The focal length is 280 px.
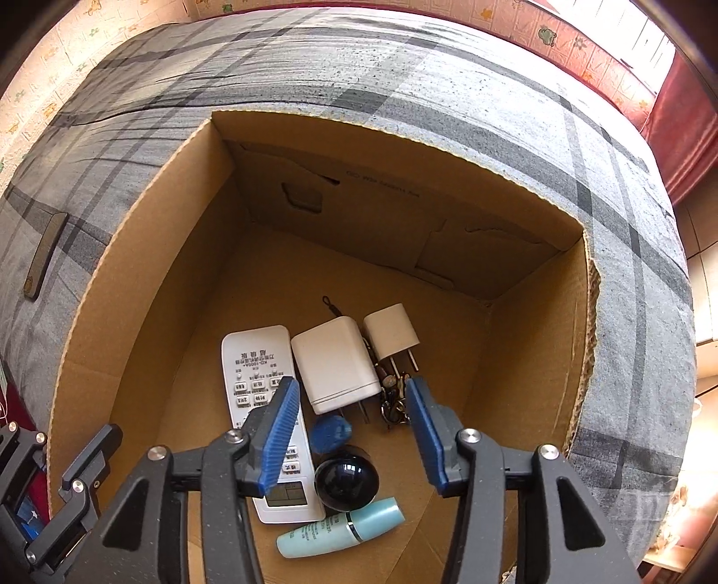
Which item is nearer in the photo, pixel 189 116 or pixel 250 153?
pixel 250 153

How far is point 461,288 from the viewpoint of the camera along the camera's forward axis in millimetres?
195

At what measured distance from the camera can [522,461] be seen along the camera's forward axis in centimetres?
6.5

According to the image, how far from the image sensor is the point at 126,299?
0.105 m

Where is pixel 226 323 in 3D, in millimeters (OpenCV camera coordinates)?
(-95, 9, 191)

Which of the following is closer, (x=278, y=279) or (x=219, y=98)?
(x=278, y=279)

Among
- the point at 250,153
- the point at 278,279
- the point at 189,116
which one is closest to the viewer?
the point at 250,153

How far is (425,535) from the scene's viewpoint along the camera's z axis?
13.4cm

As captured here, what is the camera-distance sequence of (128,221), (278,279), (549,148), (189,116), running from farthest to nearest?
(189,116)
(549,148)
(278,279)
(128,221)

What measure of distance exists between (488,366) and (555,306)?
0.071 meters

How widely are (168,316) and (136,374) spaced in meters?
0.043

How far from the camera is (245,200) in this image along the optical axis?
18.4 centimetres

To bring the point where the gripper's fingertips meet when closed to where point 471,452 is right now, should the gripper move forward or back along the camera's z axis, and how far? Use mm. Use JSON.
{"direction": "back", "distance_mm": 62}

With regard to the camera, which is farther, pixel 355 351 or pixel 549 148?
pixel 549 148

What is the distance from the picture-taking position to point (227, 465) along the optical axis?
0.201 feet

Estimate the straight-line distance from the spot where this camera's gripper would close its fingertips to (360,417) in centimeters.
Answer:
5.8

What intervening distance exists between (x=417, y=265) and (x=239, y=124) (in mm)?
150

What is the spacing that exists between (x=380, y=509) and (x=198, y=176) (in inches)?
8.86

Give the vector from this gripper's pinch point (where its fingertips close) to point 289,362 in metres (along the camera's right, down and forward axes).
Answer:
(-0.040, -0.006, 0.033)

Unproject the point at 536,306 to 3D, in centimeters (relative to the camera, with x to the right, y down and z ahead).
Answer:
(10.3, -0.3, 13.1)

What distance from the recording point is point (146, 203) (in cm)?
10.1

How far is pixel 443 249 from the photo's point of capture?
0.541ft

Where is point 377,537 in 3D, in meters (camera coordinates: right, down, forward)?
(0.017, 0.162, 0.149)

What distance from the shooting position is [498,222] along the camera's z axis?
0.122 m

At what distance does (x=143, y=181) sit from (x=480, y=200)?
366 millimetres

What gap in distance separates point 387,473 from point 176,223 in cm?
20.3

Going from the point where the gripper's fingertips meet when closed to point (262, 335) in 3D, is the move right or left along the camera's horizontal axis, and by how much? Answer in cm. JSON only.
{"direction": "left", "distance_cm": 5.8}
